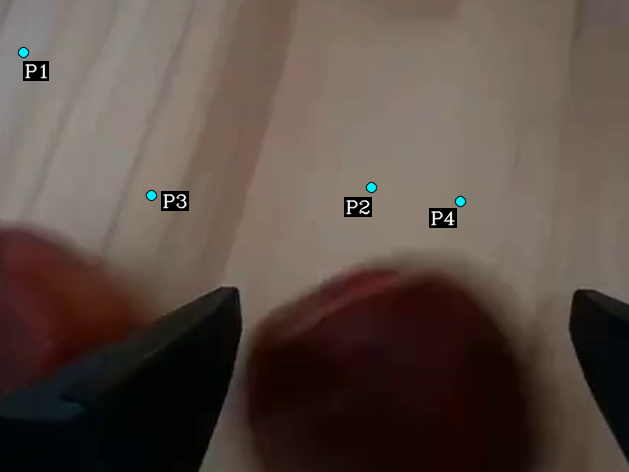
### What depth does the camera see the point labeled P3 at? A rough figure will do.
0.21 meters

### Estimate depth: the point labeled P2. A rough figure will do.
0.18 meters

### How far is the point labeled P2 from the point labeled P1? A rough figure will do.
0.18 meters

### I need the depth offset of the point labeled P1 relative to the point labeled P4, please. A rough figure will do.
0.07 meters

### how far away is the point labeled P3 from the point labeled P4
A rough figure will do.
0.12 meters

